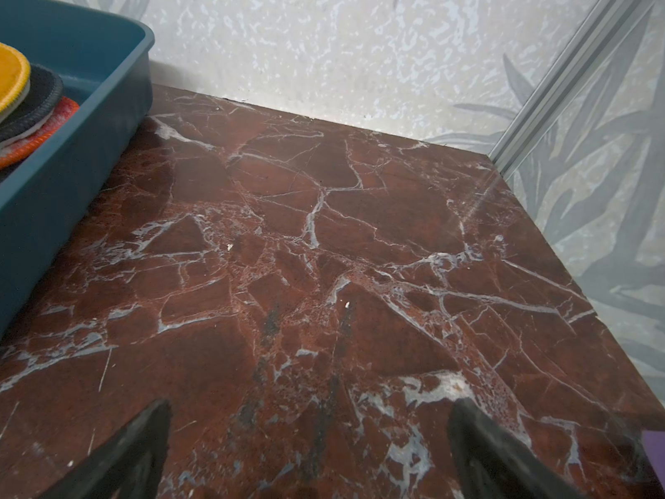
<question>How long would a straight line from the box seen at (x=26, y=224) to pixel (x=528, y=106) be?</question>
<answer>approximately 556mm</answer>
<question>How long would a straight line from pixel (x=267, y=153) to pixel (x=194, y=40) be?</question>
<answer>approximately 184mm</answer>
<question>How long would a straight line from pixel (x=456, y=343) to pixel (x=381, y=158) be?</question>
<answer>approximately 232mm</answer>
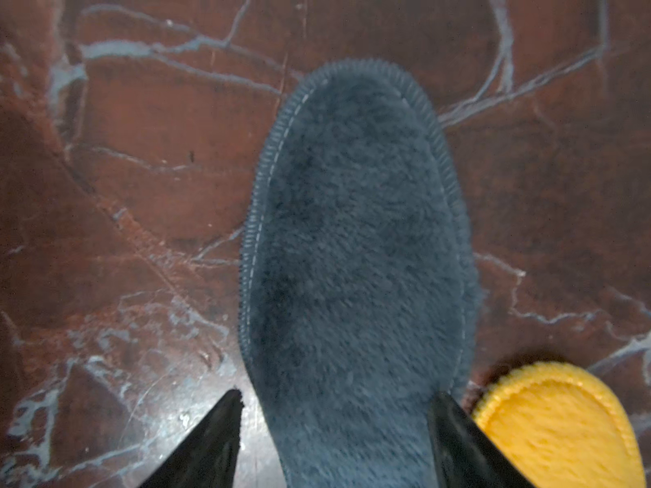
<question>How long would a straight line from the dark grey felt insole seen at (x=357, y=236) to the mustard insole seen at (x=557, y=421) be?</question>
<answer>approximately 98mm</answer>
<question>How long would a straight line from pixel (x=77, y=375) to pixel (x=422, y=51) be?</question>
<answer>approximately 167mm</answer>
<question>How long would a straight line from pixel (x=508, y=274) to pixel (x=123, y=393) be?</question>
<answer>approximately 153mm</answer>
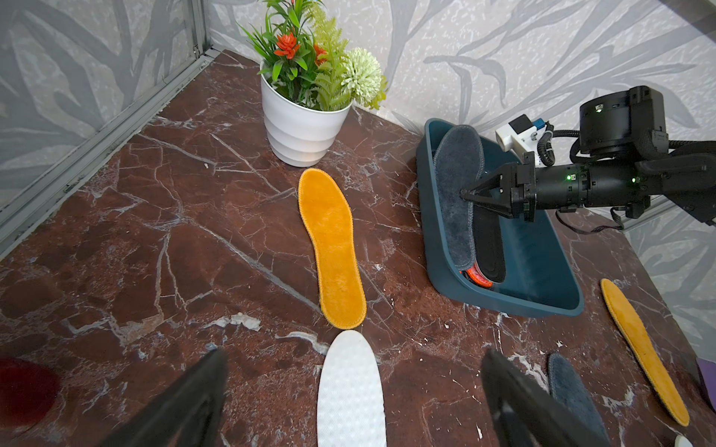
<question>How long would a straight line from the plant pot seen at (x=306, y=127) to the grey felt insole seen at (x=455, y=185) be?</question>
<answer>approximately 265mm</answer>
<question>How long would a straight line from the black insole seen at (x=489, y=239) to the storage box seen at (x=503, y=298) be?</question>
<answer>approximately 136mm</answer>
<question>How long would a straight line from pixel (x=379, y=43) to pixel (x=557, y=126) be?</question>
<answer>approximately 448mm</answer>
